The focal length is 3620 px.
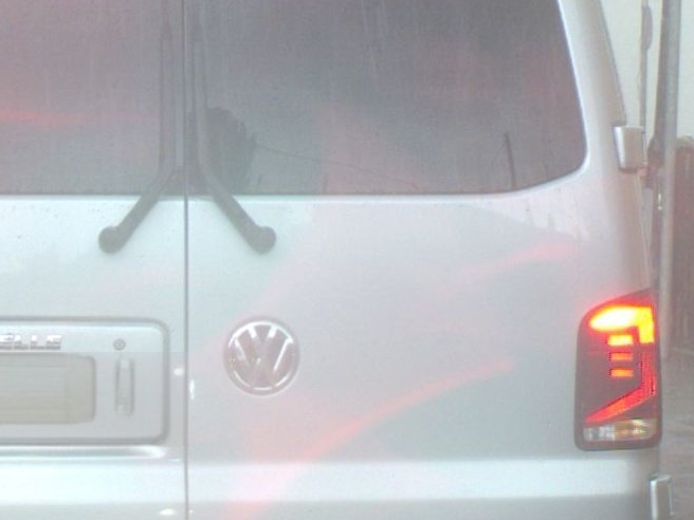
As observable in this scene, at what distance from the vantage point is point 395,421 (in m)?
6.38

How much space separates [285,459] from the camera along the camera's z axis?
6333 mm

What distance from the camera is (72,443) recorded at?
20.7 feet

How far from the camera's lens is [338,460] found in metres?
6.36

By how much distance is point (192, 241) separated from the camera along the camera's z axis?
631 centimetres

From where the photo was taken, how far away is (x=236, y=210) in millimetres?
6336
